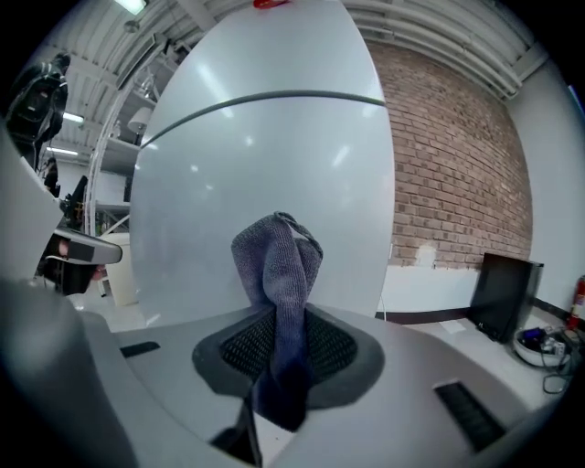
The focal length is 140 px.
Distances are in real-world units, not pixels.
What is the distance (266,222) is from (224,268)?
3.72 inches

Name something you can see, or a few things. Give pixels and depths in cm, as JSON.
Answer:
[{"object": "cloth", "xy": [277, 266], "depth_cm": 9.6}, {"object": "fridge", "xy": [266, 137], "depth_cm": 13.8}]

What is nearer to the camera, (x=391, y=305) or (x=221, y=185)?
(x=221, y=185)

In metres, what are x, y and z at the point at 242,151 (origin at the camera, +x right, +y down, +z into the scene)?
(-0.056, -0.099, 0.143)

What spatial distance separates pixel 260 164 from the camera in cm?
13.9

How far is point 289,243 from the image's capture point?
0.099 meters

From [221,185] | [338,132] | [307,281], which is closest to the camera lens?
[307,281]

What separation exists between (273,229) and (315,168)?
0.080 metres

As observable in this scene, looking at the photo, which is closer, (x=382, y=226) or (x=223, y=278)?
(x=382, y=226)

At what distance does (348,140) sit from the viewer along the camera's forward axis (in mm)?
125

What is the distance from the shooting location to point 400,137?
584 millimetres

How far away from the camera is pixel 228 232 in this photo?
152 millimetres

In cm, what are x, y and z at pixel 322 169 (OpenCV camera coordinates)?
(3.2, -6.7, 13.0)

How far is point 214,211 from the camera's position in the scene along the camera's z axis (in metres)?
0.153

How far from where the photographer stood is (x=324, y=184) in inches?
5.15

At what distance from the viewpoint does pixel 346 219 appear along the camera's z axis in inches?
5.14

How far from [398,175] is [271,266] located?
34.35 inches

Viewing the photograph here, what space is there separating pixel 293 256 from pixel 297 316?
0.138 ft
